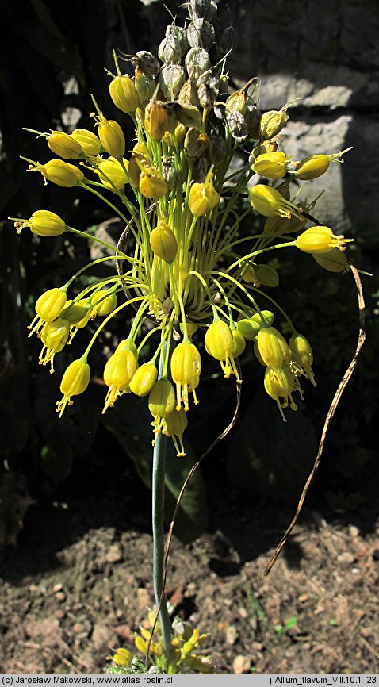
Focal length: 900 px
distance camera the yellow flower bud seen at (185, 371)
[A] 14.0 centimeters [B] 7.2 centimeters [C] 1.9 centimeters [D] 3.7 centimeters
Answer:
A
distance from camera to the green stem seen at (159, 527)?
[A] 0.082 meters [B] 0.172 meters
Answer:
B
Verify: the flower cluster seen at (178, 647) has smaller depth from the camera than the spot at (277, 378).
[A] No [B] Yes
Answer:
A
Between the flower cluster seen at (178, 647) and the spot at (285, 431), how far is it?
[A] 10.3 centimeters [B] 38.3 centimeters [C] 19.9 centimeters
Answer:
A
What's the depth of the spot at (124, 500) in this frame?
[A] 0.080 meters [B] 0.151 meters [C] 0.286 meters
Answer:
C
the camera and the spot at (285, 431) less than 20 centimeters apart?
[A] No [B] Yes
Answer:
A
